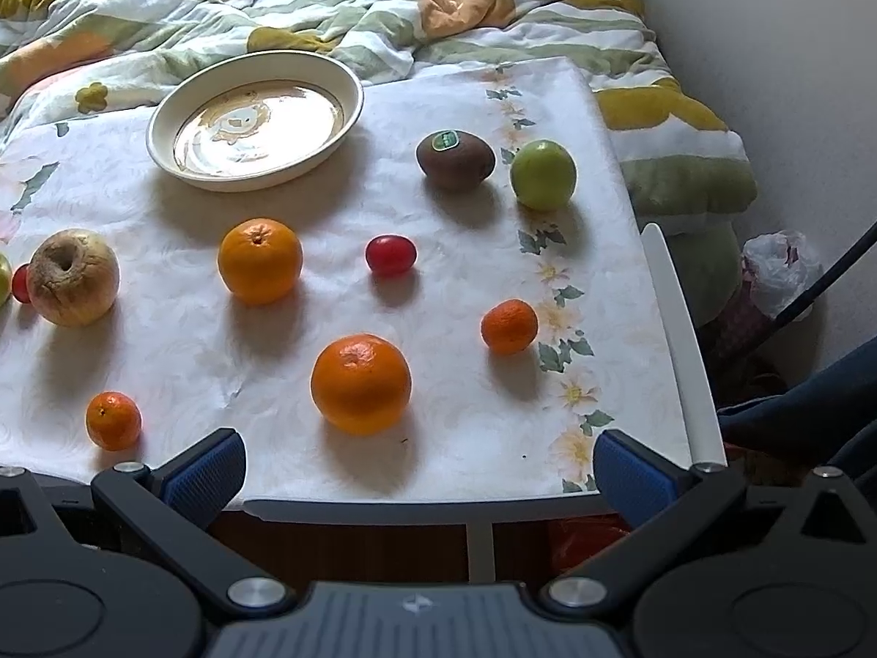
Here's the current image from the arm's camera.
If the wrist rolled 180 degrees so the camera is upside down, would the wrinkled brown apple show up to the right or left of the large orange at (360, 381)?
Right
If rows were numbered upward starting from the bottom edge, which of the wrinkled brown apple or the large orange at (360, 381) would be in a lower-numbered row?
The large orange
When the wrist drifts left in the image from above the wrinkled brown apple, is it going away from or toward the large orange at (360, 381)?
Away from
